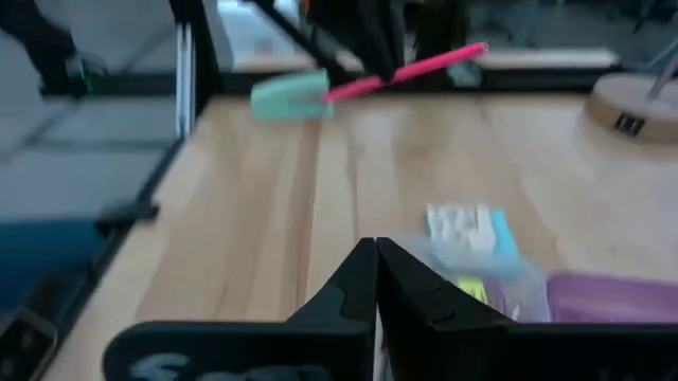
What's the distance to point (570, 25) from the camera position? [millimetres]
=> 3188 millimetres.
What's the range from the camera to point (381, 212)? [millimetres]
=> 357 millimetres.
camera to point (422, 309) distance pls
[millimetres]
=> 63 millimetres.
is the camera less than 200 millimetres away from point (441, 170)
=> No.
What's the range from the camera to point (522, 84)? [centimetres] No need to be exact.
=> 54 centimetres.
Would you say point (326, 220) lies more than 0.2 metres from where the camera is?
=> Yes.
